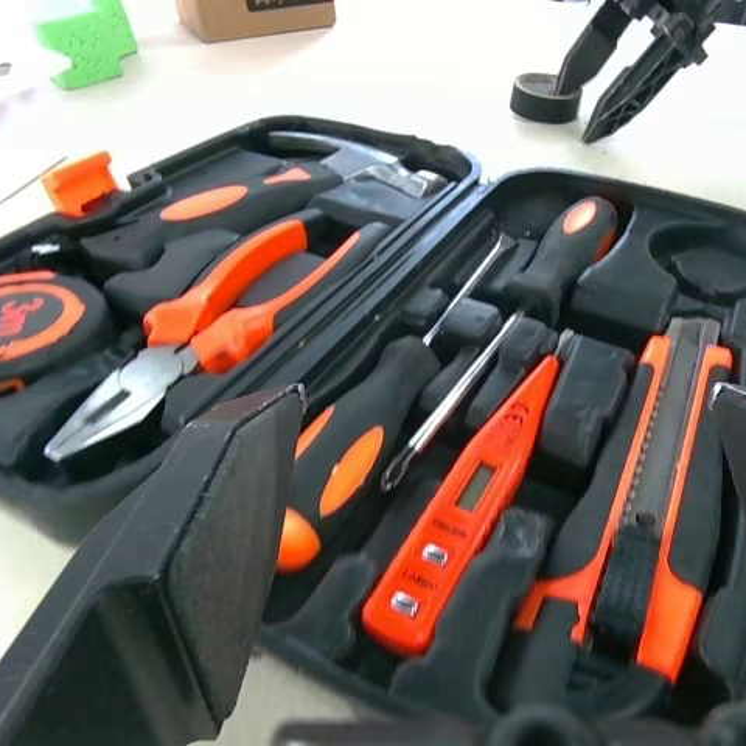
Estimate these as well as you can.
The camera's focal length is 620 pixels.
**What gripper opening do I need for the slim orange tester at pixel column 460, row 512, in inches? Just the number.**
0.7

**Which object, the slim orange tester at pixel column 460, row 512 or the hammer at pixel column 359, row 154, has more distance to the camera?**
hammer

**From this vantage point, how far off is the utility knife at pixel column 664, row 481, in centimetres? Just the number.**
17.1

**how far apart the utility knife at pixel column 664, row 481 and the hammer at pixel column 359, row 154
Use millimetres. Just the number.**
232

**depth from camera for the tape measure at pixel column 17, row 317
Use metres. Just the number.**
0.213

